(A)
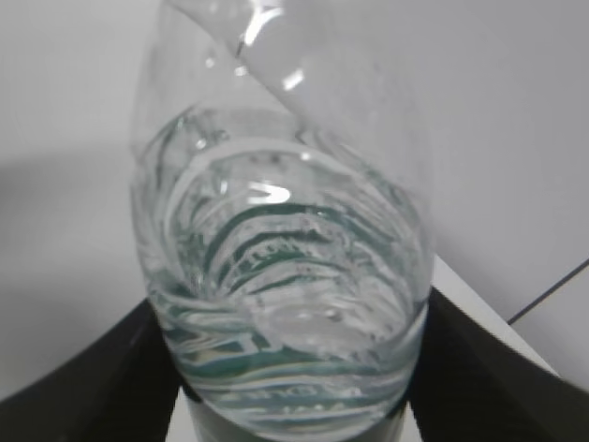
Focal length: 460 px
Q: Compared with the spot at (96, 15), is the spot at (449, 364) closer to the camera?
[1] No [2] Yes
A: 2
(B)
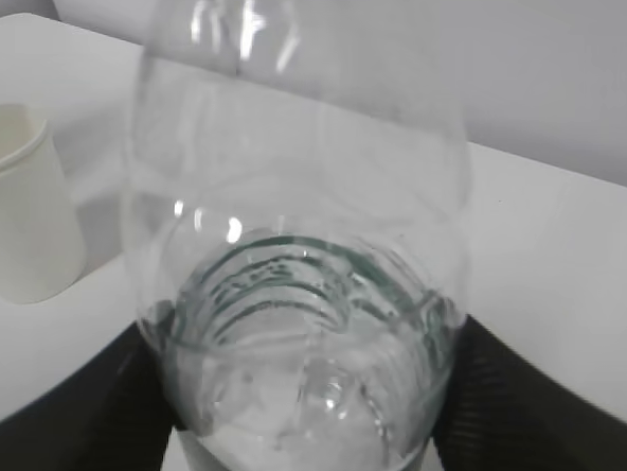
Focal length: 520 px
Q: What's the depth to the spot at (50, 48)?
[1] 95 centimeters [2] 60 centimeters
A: 2
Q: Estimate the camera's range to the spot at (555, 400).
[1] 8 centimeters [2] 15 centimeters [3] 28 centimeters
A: 1
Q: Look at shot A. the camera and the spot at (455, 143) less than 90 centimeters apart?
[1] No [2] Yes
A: 2
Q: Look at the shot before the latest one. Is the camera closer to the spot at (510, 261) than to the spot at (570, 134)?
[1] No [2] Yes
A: 1
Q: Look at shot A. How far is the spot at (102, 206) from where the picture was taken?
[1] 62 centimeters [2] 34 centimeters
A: 2
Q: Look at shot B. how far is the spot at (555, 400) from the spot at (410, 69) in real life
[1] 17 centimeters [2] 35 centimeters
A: 2
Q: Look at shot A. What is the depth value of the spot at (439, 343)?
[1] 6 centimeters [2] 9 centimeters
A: 2
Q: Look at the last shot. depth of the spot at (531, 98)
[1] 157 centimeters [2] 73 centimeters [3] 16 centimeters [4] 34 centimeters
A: 4
